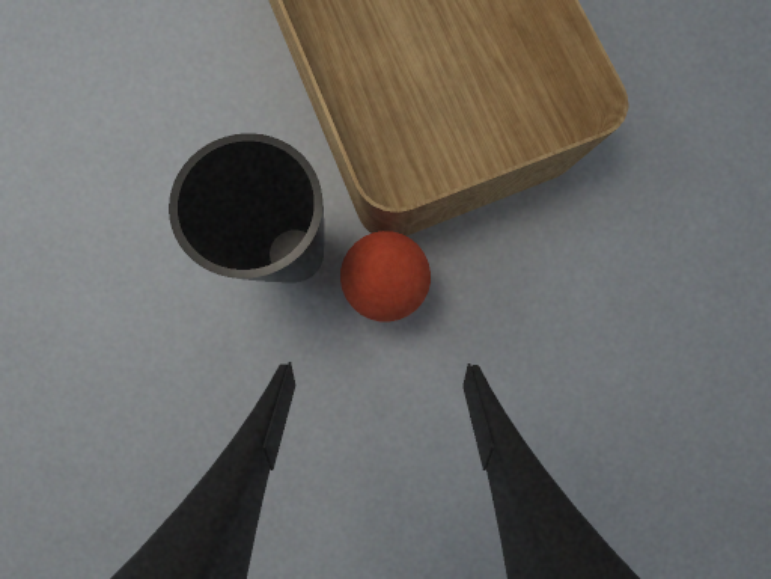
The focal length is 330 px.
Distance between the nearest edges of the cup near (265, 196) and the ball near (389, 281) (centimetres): 1.6 centimeters
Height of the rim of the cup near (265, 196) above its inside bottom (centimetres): 10.7 centimeters
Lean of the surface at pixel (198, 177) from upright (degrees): 6°
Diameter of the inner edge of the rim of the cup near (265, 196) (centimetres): 6.9 centimeters
